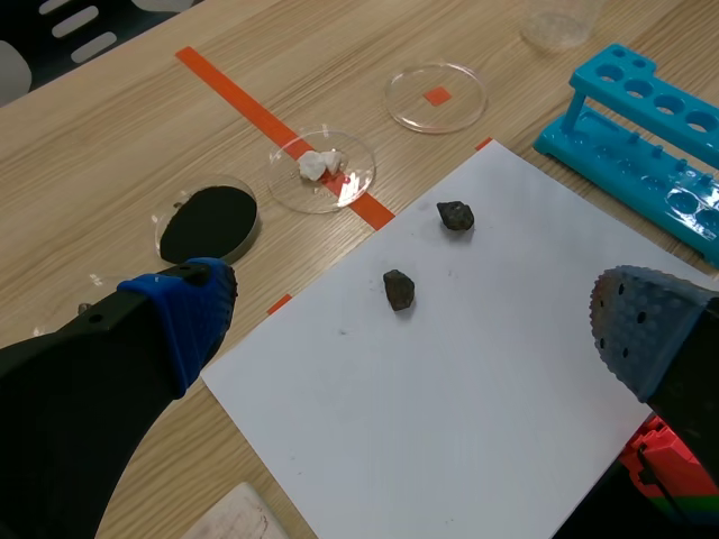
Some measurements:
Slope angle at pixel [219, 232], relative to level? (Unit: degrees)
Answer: 3 degrees.
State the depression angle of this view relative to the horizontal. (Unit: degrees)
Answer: 60 degrees.
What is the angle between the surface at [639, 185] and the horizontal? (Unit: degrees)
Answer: 2 degrees.
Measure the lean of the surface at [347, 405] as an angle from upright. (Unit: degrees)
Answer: 90 degrees.
